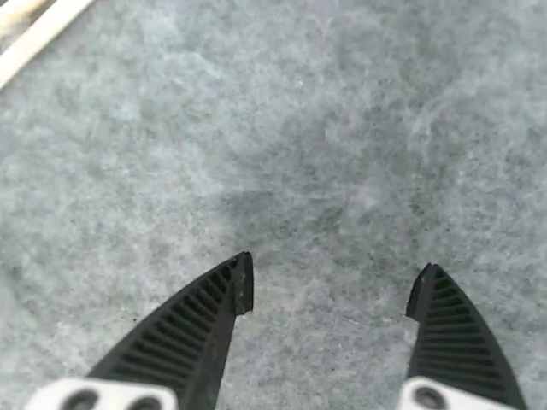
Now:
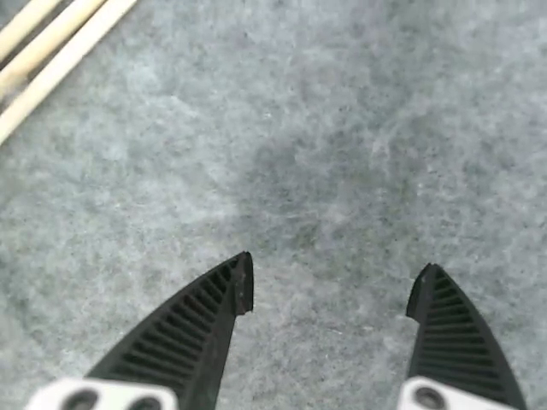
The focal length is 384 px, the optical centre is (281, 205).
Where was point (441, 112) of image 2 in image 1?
[490, 94]
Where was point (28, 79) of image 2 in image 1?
[30, 20]
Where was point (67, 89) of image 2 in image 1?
[75, 35]
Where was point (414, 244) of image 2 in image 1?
[445, 236]
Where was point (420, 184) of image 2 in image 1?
[460, 172]
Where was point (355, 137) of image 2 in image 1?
[393, 115]
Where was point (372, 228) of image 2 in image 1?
[401, 215]
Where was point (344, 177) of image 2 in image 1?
[378, 158]
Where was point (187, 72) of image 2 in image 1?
[212, 26]
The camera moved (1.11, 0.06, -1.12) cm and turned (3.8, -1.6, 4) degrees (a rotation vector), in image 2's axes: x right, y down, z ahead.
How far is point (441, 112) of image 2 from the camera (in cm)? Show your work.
Same point in image 1: (490, 94)
Lens distortion: small
Without the rotation = (490, 94) rotated by (-3.8, 1.6, -4) degrees = (493, 105)
Disparity in x = 493 - 441 = 52 px
Pixels from centre = 493 - 281 = 212 px
Depth = (focal length · move right - pixels from centre · move ahead) / disparity = (384 · 1.11 - 212 · (-1.12)) / 52 = (426.24 - (-237.44)) / 52 = 663.68 / 52 = 12.8 cm
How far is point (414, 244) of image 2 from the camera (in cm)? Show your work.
Same point in image 1: (445, 236)
Lens distortion: small
Without the rotation = (445, 236) rotated by (-3.8, 1.6, -4) degrees = (462, 250)
Disparity in x = 462 - 414 = 48 px
Pixels from centre = 462 - 281 = 181 px
Depth = (focal length · move right - pixels from centre · move ahead) / disparity = (384 · 1.11 - 181 · (-1.12)) / 48 = (426.24 - (-202.72)) / 48 = 628.96 / 48 = 13.1 cm
